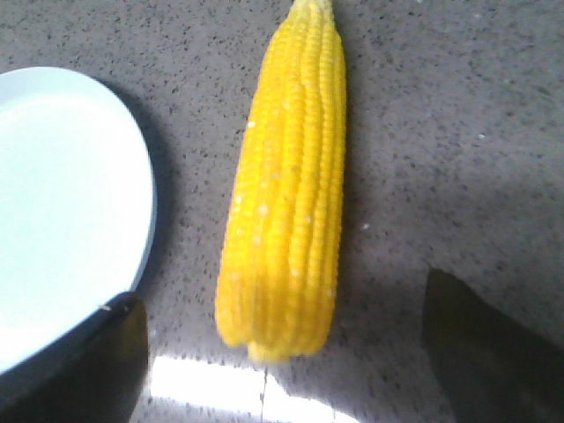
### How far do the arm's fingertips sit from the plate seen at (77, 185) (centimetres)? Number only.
18.9

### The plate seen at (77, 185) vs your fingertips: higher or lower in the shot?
higher

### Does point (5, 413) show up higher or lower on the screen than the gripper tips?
lower

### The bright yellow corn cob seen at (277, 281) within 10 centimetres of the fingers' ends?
yes

